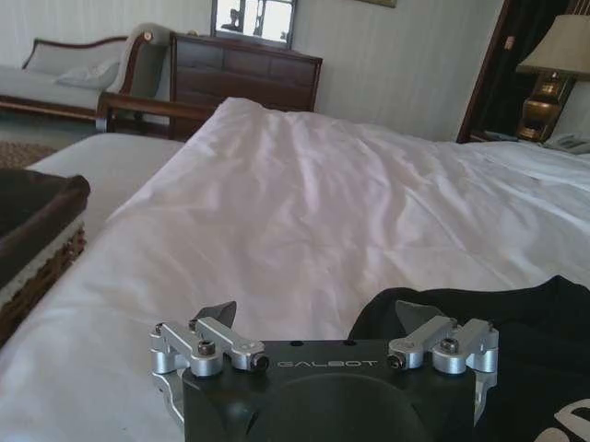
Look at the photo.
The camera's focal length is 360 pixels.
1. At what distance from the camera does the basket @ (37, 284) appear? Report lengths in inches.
approximately 12.5 in
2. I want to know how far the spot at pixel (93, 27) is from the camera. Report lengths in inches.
approximately 113.4 in
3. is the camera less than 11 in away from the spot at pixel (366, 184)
nope
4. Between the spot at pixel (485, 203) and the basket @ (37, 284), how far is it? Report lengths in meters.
approximately 0.738 m
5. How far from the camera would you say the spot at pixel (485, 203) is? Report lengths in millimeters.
approximately 725 mm
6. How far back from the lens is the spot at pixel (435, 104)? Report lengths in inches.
approximately 134.4 in
